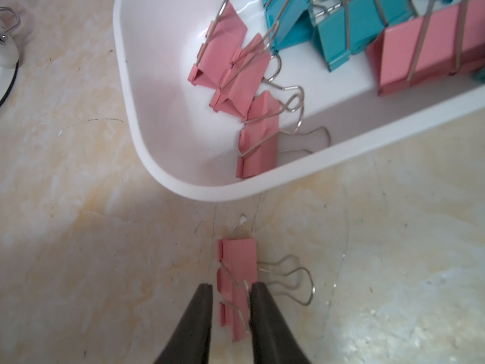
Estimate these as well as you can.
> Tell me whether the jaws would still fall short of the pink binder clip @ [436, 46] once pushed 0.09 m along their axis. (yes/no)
No
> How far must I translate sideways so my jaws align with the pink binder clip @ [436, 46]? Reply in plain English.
Something like 0.108 m to the right.
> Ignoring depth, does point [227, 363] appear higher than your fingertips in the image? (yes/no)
No.
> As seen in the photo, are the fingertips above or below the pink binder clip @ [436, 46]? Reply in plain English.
The fingertips appear below the pink binder clip @ [436, 46] in the photo.
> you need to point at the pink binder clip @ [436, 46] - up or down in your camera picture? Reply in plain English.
Up, in the camera frame.
